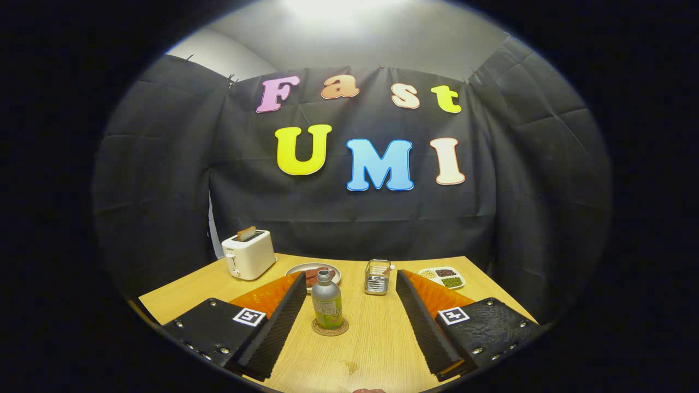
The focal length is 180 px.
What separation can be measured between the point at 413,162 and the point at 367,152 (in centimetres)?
22.3

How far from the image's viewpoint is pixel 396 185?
0.797m

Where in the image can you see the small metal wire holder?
[377,277]

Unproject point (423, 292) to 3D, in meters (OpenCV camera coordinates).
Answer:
(0.047, 0.070, 0.101)

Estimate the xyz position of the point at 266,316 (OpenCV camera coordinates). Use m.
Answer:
(-0.046, 0.068, 0.067)

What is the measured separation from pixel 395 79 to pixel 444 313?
1169mm

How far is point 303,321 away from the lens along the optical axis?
1.086 ft

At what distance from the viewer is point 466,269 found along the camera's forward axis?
53.8 cm

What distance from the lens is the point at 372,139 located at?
0.804 meters

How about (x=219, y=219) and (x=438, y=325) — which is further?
(x=219, y=219)

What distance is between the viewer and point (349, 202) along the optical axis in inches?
32.26

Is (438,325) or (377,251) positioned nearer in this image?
(438,325)

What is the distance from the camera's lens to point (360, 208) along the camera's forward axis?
816 mm

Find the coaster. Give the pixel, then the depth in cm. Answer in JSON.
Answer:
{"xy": [331, 332], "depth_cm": 29.3}

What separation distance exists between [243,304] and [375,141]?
0.853 metres

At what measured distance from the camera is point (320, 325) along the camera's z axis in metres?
0.302

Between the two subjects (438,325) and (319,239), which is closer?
(438,325)

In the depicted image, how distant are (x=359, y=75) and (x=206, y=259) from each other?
5.298 feet

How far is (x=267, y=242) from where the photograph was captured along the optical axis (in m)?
0.639
